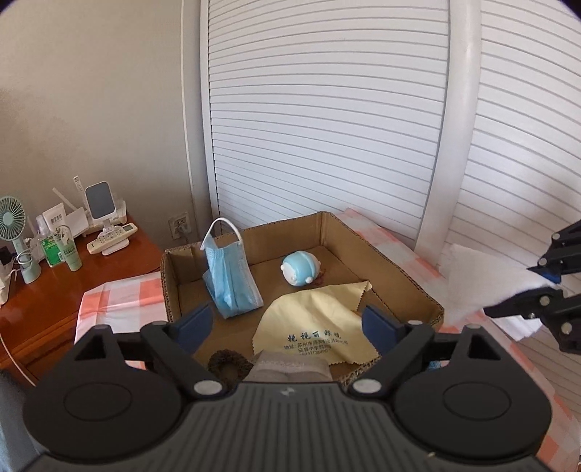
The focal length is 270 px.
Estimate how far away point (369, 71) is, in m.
0.407
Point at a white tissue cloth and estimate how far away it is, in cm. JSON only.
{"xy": [479, 280], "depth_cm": 13.8}
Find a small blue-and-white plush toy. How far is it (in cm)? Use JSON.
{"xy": [301, 269], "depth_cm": 33.9}
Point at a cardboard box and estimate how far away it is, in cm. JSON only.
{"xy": [397, 271], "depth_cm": 29.5}
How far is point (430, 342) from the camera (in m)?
0.082
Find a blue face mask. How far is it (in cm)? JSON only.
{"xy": [232, 280], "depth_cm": 29.7}
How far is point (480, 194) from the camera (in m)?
0.337
